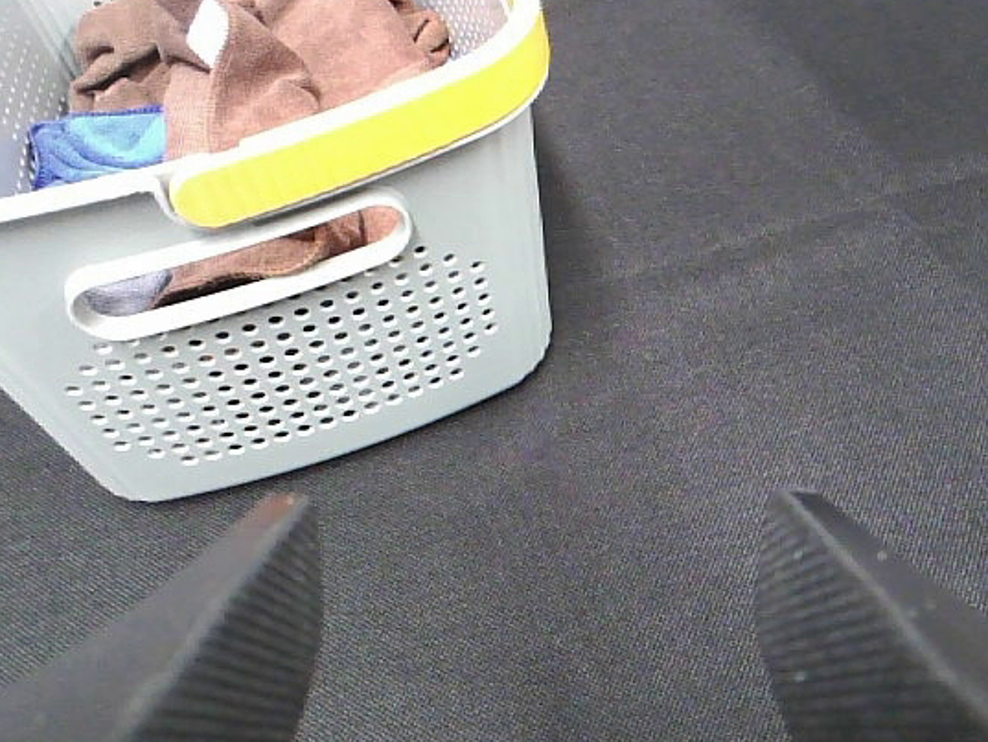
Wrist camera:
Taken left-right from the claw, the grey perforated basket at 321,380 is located 9cm left.
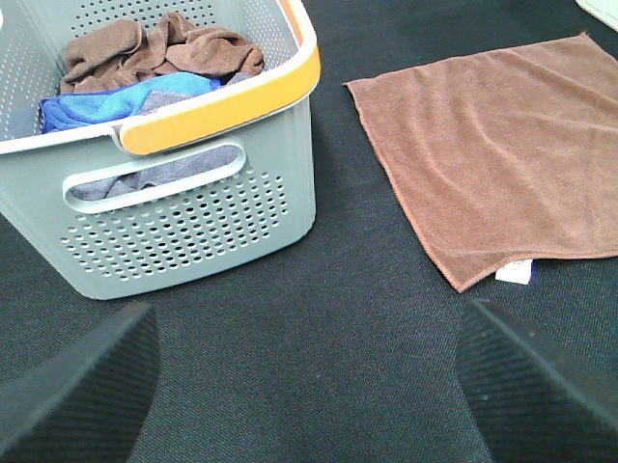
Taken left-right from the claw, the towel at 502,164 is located 21cm right.
